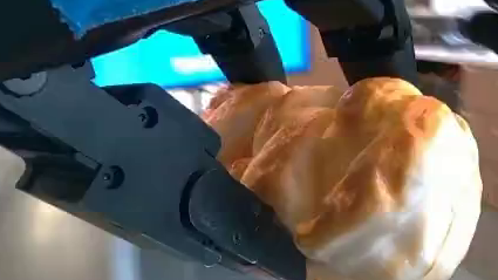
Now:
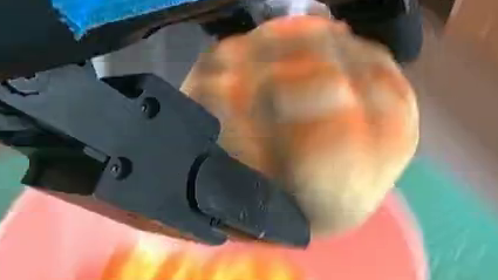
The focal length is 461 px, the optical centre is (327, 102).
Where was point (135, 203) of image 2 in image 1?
on the gripper
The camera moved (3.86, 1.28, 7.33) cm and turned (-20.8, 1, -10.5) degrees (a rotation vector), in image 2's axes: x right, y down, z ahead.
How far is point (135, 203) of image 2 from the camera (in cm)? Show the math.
In image 1: it moves with the camera, so can't triangulate
Estimated depth ~ 7.9 cm
